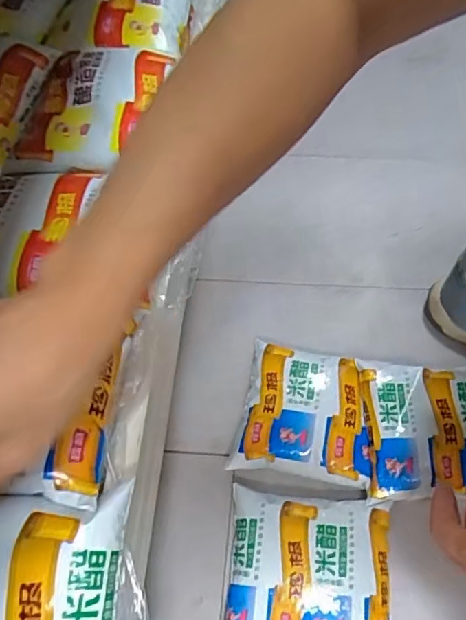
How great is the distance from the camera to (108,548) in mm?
280

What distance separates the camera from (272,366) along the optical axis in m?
0.508

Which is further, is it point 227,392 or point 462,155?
point 462,155

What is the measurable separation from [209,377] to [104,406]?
0.714 feet

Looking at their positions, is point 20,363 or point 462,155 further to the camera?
point 462,155

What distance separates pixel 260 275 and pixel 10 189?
293mm

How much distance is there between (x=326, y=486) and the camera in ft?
1.549

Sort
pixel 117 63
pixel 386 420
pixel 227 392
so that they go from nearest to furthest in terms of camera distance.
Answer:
pixel 117 63 → pixel 386 420 → pixel 227 392

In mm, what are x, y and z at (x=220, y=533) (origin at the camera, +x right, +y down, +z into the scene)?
(-11, 208, 464)

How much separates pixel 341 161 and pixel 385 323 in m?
0.230

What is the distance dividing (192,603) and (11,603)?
21.7 centimetres

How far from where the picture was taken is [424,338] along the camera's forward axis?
533 mm

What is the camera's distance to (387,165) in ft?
2.134

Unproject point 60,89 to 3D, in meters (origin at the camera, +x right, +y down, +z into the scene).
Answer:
(-0.133, -0.172, 0.414)

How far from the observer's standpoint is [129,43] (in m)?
0.439

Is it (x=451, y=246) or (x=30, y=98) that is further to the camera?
(x=451, y=246)

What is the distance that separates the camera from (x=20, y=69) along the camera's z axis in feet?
1.347

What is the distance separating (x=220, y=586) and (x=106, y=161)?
14.45 inches

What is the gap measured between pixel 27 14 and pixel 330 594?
21.66 inches

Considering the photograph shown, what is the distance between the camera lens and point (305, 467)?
1.515ft

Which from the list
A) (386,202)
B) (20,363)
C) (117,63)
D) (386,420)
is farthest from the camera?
(386,202)

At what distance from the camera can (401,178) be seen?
644 millimetres

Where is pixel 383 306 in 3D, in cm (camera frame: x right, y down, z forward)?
(17.2, -0.3, 56.2)
